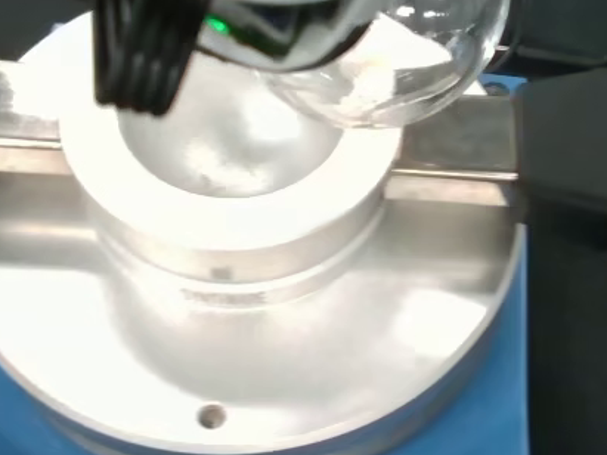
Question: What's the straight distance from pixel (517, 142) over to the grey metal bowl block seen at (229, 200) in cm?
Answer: 6.8 cm.

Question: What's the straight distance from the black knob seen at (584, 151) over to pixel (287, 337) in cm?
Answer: 8.1 cm.

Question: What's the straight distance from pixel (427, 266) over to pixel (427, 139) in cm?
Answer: 3.2 cm.

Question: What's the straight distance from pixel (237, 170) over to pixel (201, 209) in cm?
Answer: 2.1 cm.

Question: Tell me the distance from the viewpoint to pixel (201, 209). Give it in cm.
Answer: 19.7 cm.

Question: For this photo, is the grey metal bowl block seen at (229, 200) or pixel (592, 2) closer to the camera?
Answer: The grey metal bowl block seen at (229, 200).

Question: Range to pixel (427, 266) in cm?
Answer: 21.9 cm.

